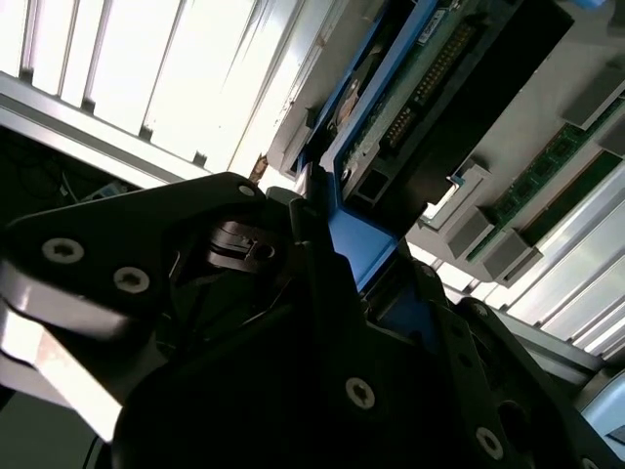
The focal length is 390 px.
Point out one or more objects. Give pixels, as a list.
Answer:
- disk (430, 79)

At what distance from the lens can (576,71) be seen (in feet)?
0.75

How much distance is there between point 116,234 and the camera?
0.08 meters

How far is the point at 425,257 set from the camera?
308mm

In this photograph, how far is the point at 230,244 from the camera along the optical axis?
10.8 cm

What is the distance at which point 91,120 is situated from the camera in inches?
10.22

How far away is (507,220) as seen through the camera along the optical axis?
25.5cm

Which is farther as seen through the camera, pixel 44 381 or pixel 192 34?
pixel 192 34

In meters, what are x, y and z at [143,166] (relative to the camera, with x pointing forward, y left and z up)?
(0.278, 0.121, 0.048)

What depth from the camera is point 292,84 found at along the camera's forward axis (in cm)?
24.5

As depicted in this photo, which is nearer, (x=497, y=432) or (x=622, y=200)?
(x=497, y=432)

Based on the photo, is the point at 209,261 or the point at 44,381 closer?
the point at 44,381

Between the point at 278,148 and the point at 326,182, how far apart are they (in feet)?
0.40

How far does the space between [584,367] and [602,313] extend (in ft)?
0.23

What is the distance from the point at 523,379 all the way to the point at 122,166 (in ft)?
0.90

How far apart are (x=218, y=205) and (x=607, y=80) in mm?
242

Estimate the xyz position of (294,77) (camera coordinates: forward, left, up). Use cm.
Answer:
(24.3, 1.1, 9.8)

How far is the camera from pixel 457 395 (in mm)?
73
